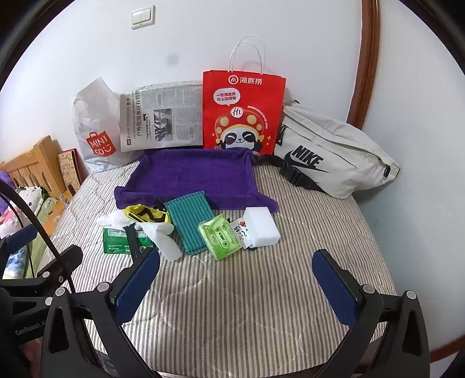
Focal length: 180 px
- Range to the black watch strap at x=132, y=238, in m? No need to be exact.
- 0.30 metres.
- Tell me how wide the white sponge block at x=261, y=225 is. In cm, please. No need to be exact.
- 6 centimetres.
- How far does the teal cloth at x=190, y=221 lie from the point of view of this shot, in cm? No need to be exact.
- 34 centimetres.
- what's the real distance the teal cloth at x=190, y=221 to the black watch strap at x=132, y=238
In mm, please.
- 124 millimetres.
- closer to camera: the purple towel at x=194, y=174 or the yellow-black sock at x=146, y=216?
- The yellow-black sock.
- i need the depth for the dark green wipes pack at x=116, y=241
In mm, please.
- 301 millimetres.
